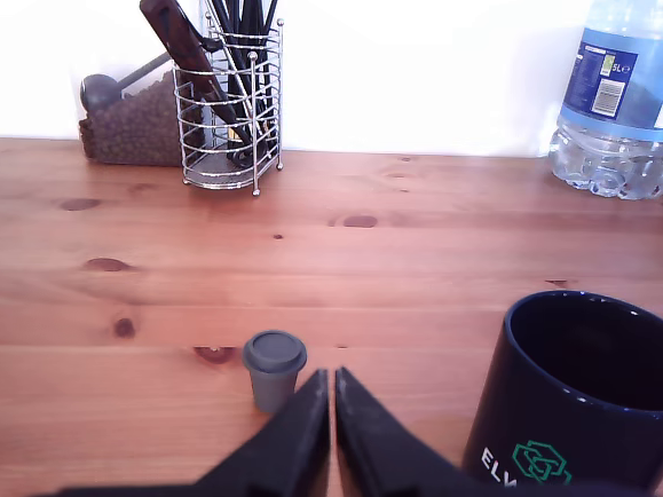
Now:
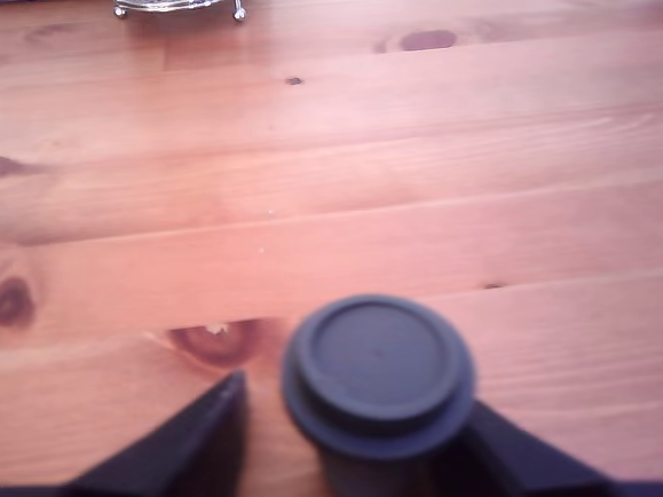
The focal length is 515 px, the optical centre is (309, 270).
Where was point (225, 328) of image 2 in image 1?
[218, 349]
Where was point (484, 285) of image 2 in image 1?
[338, 346]
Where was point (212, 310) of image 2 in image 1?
[214, 341]
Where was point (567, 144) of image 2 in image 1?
[408, 289]
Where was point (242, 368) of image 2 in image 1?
[223, 364]
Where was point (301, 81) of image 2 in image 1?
[282, 237]
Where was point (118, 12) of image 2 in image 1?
[185, 182]
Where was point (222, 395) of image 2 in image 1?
on the gripper
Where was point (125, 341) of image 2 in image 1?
[174, 349]
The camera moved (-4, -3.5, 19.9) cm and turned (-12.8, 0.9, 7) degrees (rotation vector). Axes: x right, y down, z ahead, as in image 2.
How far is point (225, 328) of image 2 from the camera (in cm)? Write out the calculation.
In image 1: (218, 349)
Lens distortion: small
With the camera's turn undone = (218, 349) rotated by (12.8, -0.9, -7) degrees = (214, 245)
Parallax in y = 245 − 328 = -83 px
Pixels from centre = 245 − 270 = -25 px
Depth = (focal length × move down − pixels from centre × move ahead) ÷ parallax = (515 × (-3.5) − (-25) × 19.9) ÷ (-83) = (-1802.5 − (-497.5)) ÷ (-83) = -1305 ÷ (-83) = 15.7 cm
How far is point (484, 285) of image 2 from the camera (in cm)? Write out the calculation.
In image 1: (338, 346)
Lens distortion: small
With the camera's turn undone = (338, 346) rotated by (12.8, -0.9, -7) degrees = (332, 227)
Parallax in x = 332 − 484 = -152 px
Pixels from centre = 332 − 309 = 23 px
Depth = (focal length × move right − pixels from centre × move ahead) ÷ parallax = (515 × (-4) − 23 × 19.9) ÷ (-152) = (-2060 − 457.7) ÷ (-152) = -2517.7 ÷ (-152) = 16.6 cm
